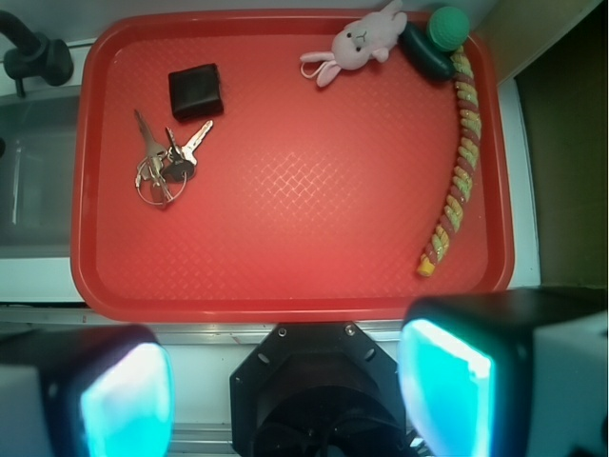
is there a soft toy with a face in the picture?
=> yes, there's a small plush toy near the top edge.
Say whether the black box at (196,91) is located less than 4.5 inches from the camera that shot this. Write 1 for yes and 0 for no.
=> 0
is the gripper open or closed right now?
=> it's open, with a wide gap between the two fingers.
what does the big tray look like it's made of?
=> textured plastic
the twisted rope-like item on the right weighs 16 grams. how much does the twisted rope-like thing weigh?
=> 16 grams
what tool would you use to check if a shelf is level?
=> a spirit level
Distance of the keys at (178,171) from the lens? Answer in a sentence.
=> The distance from the camera to the keys at (178,171) comes out to 11.7 inches.
